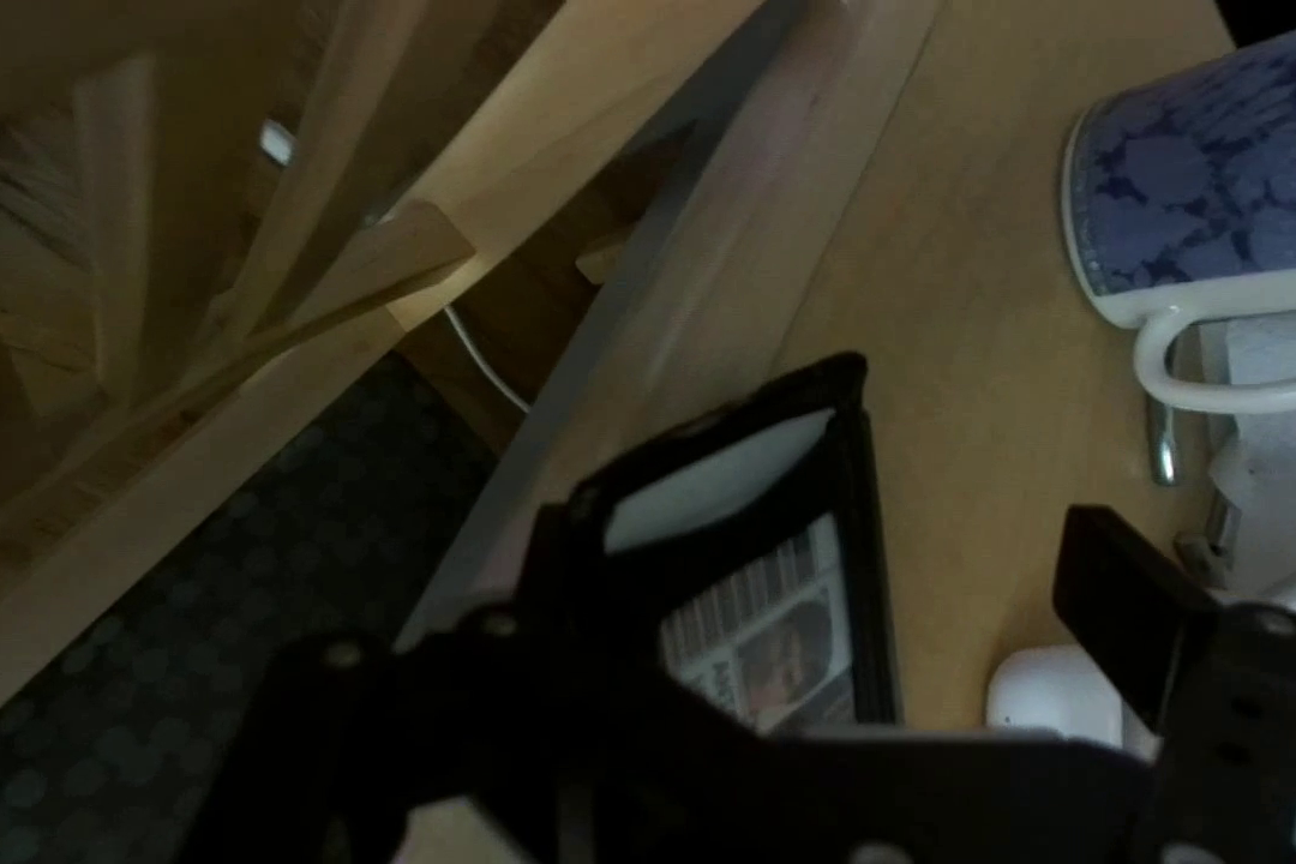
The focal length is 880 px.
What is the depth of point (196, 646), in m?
0.406
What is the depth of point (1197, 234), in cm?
25.5
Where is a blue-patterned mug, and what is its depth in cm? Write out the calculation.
Location: (1240, 166)
Opposite edges: (1237, 52), (1237, 412)
Span in pixels = 412 - 52 = 360 px
Actual span: about 10.4 cm
Distance = focal length * actual span / span in pixels = 880 * 10.4 / 360 = 25.4 cm
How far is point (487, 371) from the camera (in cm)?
108.4
